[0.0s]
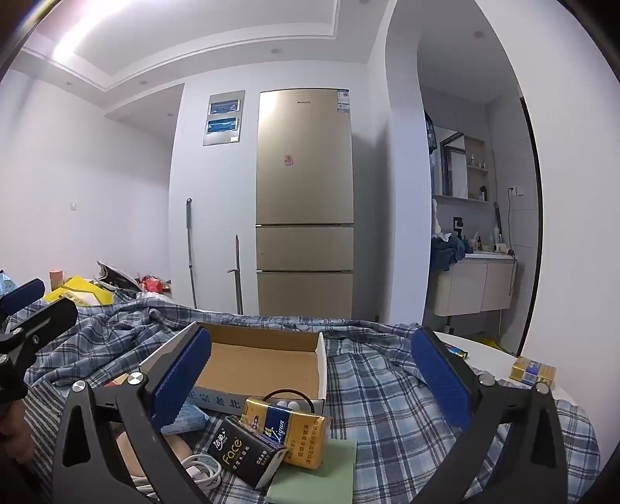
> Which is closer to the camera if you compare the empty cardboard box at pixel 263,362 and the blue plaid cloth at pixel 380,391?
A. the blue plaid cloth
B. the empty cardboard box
A
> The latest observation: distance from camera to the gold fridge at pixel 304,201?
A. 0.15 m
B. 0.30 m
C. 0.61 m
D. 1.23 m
D
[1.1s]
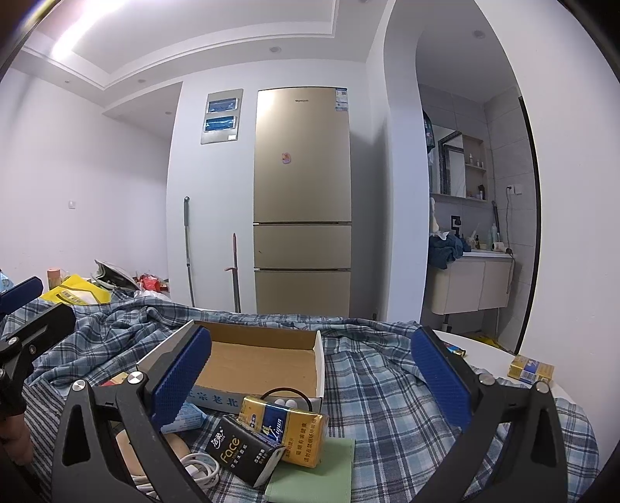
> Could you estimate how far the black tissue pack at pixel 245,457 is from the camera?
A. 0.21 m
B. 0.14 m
B
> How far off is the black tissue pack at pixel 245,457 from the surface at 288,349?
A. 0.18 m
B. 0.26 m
B
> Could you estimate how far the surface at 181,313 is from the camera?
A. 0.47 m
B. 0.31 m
A
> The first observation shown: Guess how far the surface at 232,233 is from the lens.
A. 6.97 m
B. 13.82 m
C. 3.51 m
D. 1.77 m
D
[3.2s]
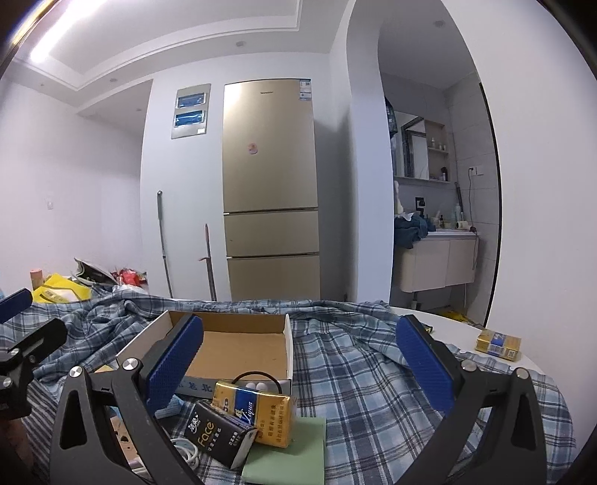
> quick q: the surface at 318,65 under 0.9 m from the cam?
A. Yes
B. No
B
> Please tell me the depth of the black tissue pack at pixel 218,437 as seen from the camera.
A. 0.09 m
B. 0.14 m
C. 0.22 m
B
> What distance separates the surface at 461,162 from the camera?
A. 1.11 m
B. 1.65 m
B
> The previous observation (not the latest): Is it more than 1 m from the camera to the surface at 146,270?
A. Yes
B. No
A
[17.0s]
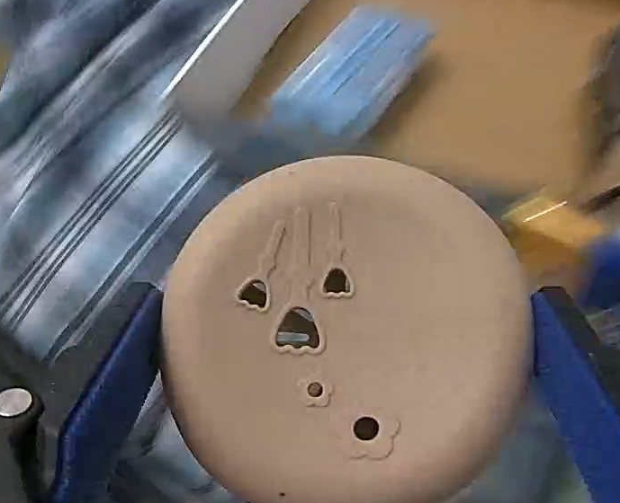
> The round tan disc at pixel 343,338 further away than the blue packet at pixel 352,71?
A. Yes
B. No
B
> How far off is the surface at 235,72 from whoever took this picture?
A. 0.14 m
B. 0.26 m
B
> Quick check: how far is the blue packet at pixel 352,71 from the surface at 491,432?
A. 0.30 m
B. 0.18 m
B
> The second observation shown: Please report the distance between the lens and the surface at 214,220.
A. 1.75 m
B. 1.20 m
A
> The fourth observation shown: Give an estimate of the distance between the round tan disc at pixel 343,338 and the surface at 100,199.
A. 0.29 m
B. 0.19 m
B
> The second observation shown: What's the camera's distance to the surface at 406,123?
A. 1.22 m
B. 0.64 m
A
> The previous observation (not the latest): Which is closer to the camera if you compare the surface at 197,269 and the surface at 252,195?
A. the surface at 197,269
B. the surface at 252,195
B
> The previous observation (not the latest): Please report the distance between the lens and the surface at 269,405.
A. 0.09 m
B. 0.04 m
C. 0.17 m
C
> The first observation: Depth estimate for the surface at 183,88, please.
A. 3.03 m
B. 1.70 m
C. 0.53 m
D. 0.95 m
B
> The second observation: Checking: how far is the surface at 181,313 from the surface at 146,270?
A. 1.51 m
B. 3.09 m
B
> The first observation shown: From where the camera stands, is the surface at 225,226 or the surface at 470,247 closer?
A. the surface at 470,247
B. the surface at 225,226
A
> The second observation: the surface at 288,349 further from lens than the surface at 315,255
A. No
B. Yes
A
